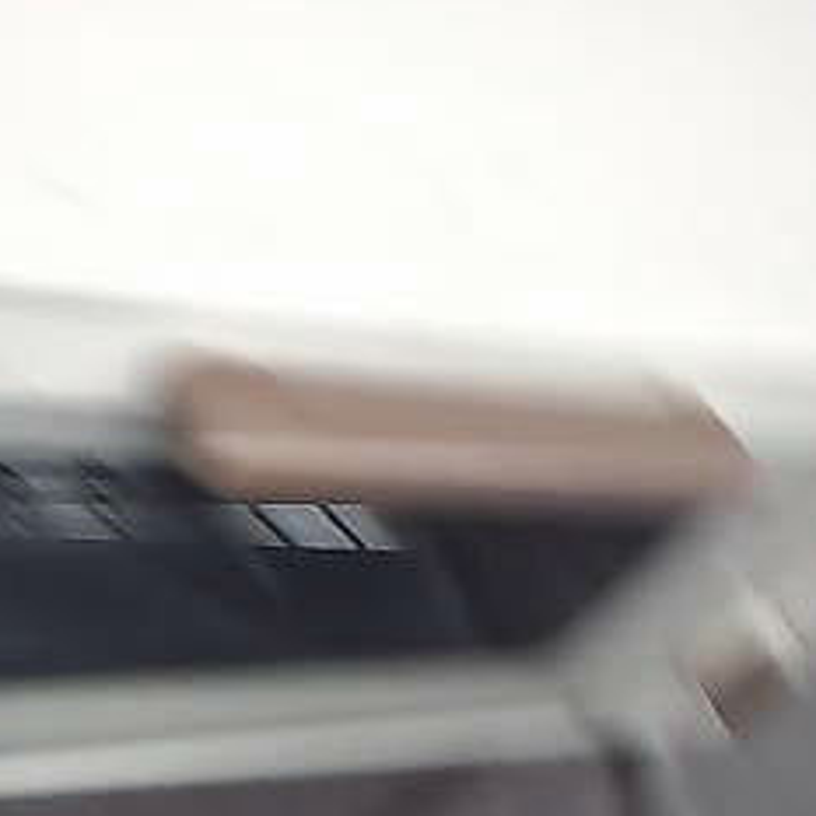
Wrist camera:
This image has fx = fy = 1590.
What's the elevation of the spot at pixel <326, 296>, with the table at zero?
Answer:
20.6 cm.
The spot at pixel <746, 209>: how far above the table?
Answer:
20.8 cm.
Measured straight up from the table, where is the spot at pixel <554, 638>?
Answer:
7.9 cm.
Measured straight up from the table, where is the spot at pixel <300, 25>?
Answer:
20.7 cm.
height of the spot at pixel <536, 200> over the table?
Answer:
20.7 cm.
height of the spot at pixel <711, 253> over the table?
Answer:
20.8 cm.
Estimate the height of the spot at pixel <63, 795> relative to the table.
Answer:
0.0 cm.
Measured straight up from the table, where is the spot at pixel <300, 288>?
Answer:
20.6 cm.
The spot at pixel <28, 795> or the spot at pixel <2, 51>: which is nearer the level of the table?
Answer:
The spot at pixel <28, 795>.
